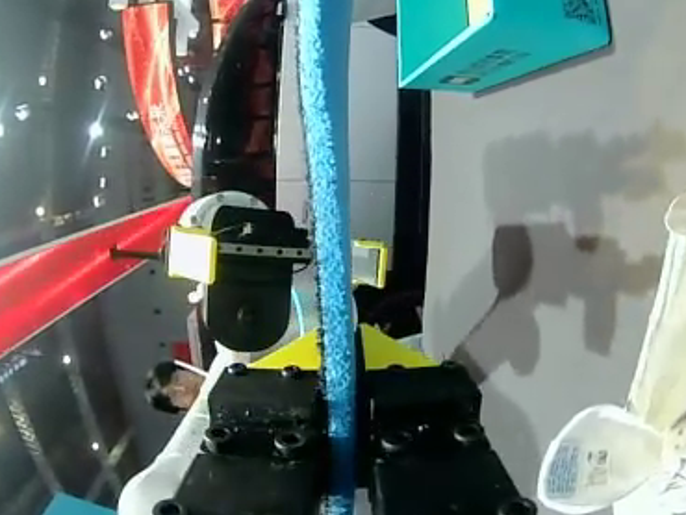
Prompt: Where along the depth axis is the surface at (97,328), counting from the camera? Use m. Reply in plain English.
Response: Around 5.62 m.

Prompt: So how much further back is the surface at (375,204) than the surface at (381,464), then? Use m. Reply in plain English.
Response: It's 2.62 m deeper.

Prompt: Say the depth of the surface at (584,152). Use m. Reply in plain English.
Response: That's 0.35 m.

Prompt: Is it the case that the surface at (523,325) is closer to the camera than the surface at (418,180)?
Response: yes

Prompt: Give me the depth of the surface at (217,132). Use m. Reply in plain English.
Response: The camera is 2.46 m from the surface at (217,132).

